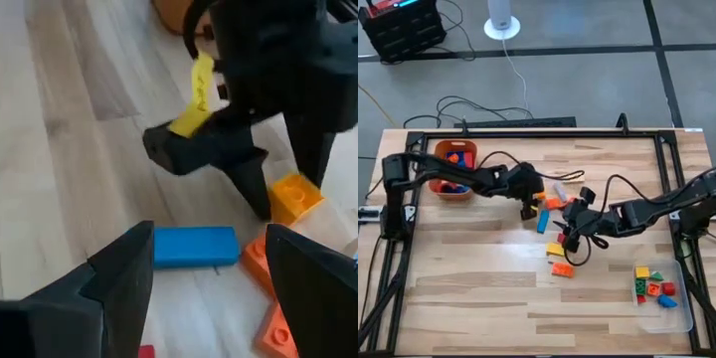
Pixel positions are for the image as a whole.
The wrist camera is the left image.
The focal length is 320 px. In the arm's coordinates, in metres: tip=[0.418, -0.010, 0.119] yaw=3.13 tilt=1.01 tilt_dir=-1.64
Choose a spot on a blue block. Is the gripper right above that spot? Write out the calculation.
Blue block: at (194, 246)
Going straight down, the gripper lands at: (180, 323)
Error right in the picture ≈ 0.007 m
Error up in the picture ≈ 0.046 m
Picture right, in the arm's axes = (cos(yaw), sin(yaw)) = (cos(3.13), sin(3.13)) = (-1.000, 0.012)
Picture up, in the arm's axes = (-sin(yaw), cos(yaw)) = (-0.012, -1.000)
Move = error right · picture right + error up · picture up = 0.007 · (-1.000, 0.012) + 0.046 · (-0.012, -1.000) = (-0.008, -0.046) m
New position = tip + move = (0.418, -0.010) + (-0.008, -0.046) = (0.410, -0.056) m
Distance to move = √((-0.008)² + (-0.046)²) = 0.047 m
Lined up (within 0.02 m)? 0.047 ≥ 0.02, so no
